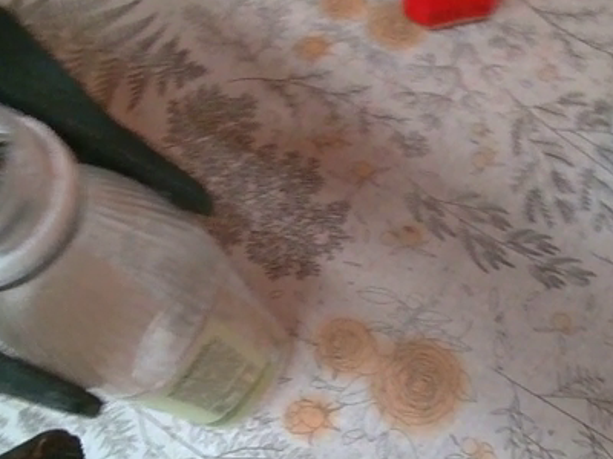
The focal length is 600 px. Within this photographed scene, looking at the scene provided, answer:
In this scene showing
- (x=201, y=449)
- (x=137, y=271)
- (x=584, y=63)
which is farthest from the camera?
(x=584, y=63)

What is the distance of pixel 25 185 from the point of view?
0.413ft

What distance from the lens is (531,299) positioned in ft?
0.95

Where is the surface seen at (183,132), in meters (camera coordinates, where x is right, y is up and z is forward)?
(-0.072, 0.057, 0.362)

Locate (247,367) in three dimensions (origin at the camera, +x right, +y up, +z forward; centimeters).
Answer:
(-2.3, -5.5, 23.5)

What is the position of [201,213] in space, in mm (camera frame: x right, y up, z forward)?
(-31, 5, 181)

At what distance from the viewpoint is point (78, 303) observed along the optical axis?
5.77 inches

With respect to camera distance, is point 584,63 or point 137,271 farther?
point 584,63

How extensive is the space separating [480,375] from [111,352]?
185 mm

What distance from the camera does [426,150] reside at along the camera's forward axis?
0.33 metres

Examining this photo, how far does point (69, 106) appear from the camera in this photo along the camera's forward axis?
16.9cm

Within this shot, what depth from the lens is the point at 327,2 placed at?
1.267ft

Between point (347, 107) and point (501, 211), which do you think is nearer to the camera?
point (501, 211)

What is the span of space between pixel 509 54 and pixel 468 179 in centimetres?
8.9

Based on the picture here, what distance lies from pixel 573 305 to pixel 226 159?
20.5 cm

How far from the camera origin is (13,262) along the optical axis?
126mm

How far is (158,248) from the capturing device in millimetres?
163

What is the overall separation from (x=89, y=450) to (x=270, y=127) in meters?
0.20

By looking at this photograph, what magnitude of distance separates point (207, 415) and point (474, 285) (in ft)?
0.48

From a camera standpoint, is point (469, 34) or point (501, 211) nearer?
point (501, 211)

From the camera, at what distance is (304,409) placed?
28.7 centimetres

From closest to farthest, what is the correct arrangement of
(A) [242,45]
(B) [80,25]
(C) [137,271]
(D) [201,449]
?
(C) [137,271] → (D) [201,449] → (A) [242,45] → (B) [80,25]

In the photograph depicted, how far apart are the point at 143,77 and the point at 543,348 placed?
0.929ft
